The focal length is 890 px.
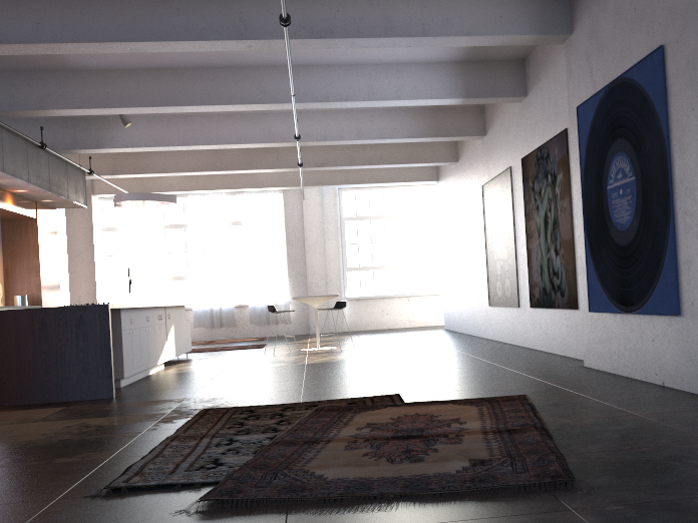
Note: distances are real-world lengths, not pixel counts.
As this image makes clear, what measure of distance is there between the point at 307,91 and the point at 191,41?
308cm

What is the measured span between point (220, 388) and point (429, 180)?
11.9m

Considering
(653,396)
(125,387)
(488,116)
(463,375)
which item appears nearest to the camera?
(653,396)

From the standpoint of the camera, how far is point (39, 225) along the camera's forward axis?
14882 mm

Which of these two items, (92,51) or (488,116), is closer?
(92,51)

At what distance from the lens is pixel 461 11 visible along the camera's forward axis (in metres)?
9.04

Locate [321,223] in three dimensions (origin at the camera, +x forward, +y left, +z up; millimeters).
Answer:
(23078, 694, 965)

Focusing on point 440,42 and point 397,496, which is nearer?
point 397,496

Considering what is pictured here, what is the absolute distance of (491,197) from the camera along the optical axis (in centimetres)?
1461

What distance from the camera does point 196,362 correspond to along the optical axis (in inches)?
566

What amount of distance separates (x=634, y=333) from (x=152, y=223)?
56.3 feet

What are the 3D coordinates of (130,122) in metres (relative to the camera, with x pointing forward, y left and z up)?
(13.87, 3.26, 2.09)

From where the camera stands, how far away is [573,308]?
10247mm

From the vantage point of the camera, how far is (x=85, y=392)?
9291mm

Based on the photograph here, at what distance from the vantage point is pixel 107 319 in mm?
9326

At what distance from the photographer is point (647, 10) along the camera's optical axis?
7016 mm

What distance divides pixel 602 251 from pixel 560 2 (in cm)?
269

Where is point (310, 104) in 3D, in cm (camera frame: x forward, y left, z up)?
(1196, 50, 208)

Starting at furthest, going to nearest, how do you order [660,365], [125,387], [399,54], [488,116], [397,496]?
[488,116]
[399,54]
[125,387]
[660,365]
[397,496]

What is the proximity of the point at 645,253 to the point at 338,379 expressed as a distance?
3778mm

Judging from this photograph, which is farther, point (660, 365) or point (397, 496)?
point (660, 365)

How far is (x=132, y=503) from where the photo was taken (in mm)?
4138

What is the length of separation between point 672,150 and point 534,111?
510 cm
